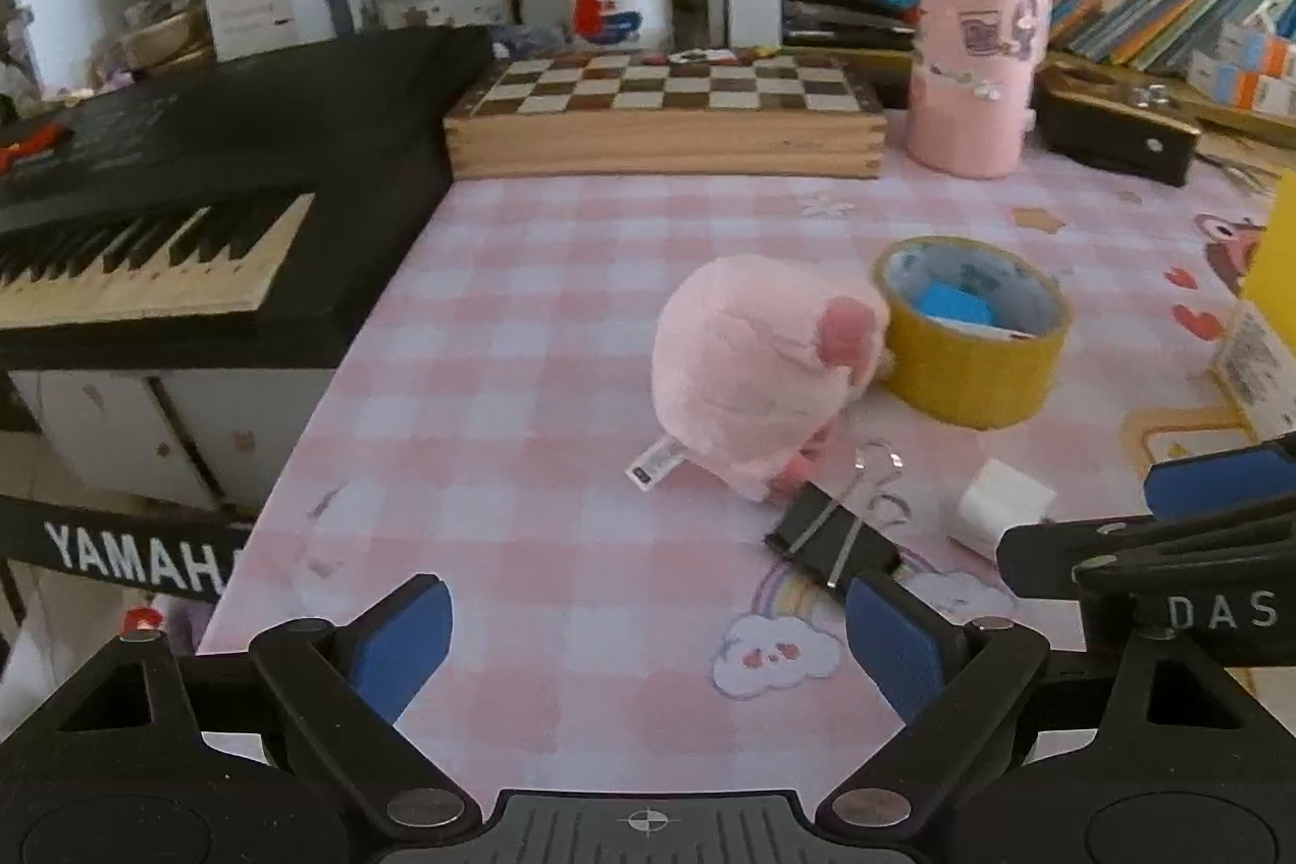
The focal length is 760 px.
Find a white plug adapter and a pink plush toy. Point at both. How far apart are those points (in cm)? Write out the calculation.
White plug adapter: at (1001, 502), depth ≈ 23.6 cm
Pink plush toy: at (756, 366), depth ≈ 24.1 cm
Offset across the image ≈ 9.6 cm
Depth offset = 24.1 - 23.6 = 0.5 cm
Distance = sqrt(offset across the image^2 + depth offset^2) = sqrt(9.6^2 + 0.5^2) = 9.6 cm
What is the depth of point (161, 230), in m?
0.449
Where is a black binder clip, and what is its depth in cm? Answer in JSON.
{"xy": [833, 532], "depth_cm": 24.4}
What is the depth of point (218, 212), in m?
0.455
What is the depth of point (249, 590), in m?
0.251
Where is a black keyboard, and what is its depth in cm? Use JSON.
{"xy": [130, 206], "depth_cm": 47.2}
